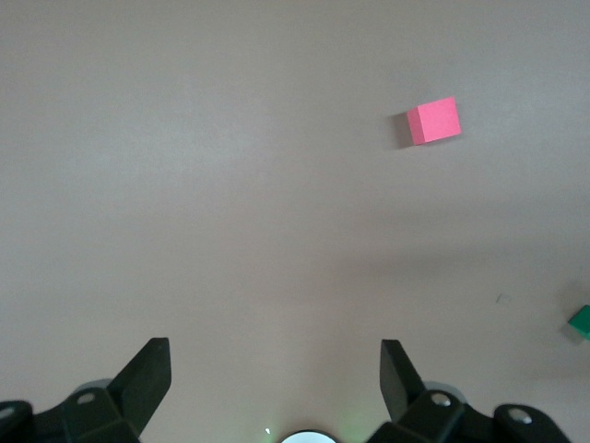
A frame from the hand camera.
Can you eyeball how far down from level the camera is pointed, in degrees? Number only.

82

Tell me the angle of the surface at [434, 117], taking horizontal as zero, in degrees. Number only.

1

